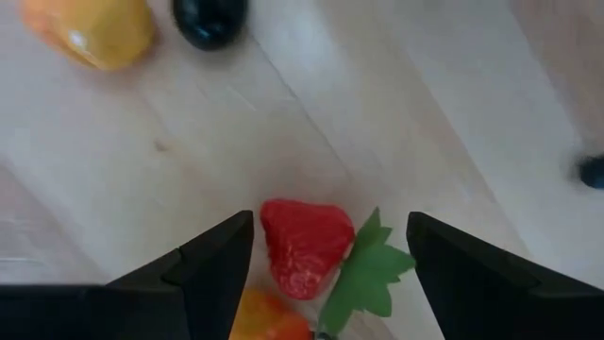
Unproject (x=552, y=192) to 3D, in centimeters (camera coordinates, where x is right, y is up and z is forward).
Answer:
(10.5, -0.9, 12.8)

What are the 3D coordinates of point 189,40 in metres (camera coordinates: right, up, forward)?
(-0.036, 0.042, 0.097)

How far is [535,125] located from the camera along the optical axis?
123mm

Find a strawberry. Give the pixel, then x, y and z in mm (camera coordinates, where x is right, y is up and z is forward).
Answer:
(304,246), at (1, -24, 99)

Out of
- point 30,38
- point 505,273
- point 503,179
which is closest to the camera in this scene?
point 505,273

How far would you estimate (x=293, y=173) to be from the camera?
4.57 inches

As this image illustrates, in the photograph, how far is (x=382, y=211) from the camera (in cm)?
12.1

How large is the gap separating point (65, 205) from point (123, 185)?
0.85 inches

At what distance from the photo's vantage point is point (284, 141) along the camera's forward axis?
11.4 cm

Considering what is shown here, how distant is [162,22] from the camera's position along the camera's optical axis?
4.13 inches

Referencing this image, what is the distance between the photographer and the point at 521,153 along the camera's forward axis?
124 mm

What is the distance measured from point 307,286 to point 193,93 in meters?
0.077

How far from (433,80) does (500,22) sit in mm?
34

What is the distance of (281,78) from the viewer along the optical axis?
0.111 m

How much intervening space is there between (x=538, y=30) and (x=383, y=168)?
0.266ft

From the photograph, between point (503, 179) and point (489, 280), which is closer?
point (489, 280)

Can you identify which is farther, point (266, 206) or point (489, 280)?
point (266, 206)

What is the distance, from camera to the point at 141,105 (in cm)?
10.8
